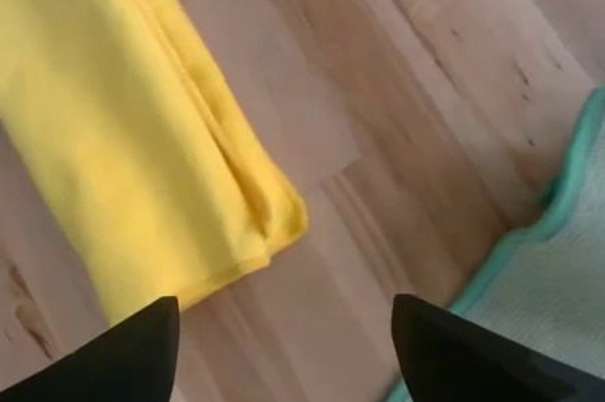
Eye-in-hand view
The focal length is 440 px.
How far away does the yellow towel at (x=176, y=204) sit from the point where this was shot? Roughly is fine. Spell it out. Nineteen centimetres.
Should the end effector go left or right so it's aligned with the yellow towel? Left.
